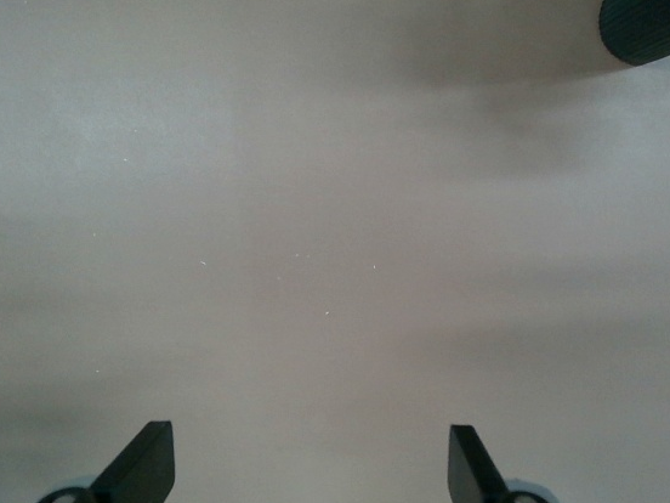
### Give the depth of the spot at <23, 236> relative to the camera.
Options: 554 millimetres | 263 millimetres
554 millimetres

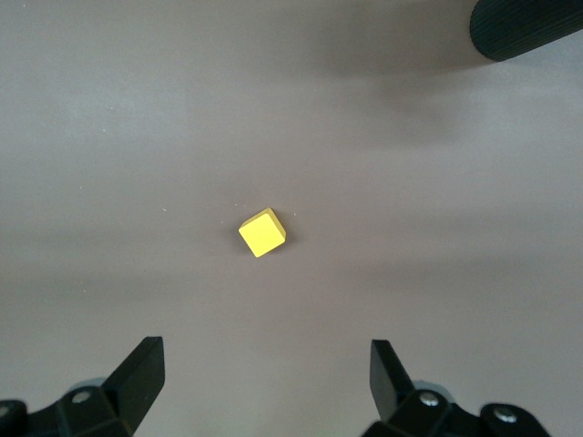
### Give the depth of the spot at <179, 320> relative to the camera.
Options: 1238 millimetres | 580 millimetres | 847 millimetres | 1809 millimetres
580 millimetres

